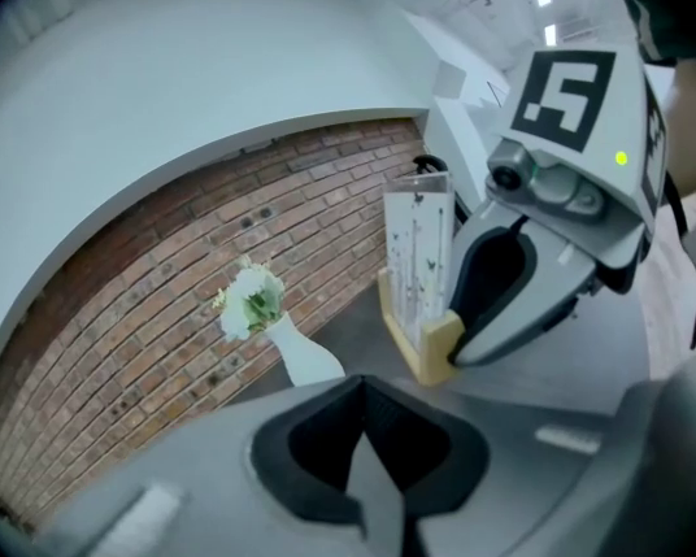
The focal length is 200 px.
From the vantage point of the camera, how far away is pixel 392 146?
89.4 cm

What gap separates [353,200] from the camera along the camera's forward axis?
30.87 inches

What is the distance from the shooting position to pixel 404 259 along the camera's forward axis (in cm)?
14.8

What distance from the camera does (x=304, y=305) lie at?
687 mm

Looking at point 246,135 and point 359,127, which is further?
point 359,127

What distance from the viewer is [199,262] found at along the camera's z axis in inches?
20.60

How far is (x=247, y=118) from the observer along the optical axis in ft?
1.494

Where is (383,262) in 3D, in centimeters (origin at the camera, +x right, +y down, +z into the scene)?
(15.9, -7.0, 85.8)

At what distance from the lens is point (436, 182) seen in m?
0.091

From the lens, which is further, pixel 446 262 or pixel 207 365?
pixel 207 365

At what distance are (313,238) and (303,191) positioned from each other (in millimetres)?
180

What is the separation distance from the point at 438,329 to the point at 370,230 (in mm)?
758

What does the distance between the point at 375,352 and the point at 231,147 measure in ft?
2.381

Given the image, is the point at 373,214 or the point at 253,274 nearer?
the point at 253,274

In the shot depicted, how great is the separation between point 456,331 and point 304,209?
679 mm

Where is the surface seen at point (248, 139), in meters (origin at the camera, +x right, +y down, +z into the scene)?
(-0.315, -0.439, 0.505)

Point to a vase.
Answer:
[300,351]

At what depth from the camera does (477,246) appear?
12.3cm
